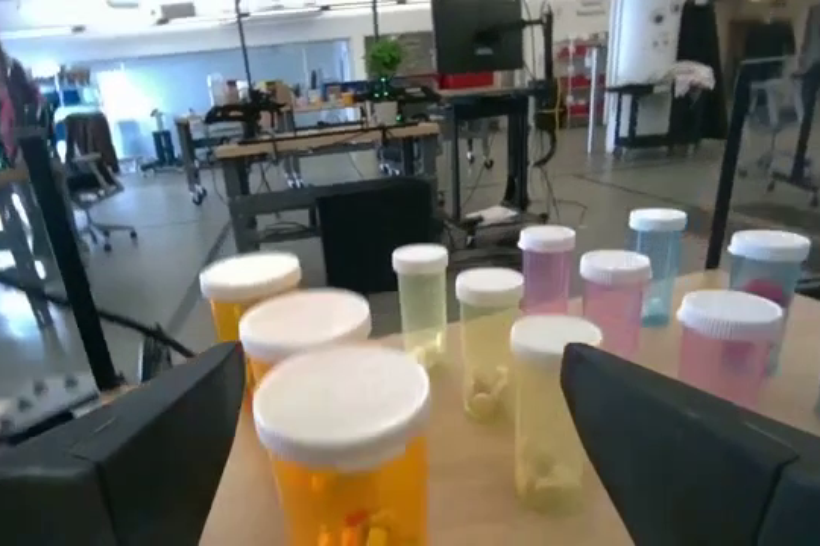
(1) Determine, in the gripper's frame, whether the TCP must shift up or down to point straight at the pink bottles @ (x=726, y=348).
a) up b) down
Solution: b
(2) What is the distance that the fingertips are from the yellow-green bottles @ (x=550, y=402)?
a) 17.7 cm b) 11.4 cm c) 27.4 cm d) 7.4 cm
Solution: d
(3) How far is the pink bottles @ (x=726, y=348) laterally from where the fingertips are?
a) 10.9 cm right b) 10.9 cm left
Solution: a
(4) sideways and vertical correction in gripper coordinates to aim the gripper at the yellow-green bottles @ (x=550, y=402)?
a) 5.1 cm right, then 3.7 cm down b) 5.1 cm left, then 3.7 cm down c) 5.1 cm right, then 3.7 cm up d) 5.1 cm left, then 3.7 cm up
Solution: a
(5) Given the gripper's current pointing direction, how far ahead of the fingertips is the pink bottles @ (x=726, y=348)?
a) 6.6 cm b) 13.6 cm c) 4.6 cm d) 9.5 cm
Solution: c
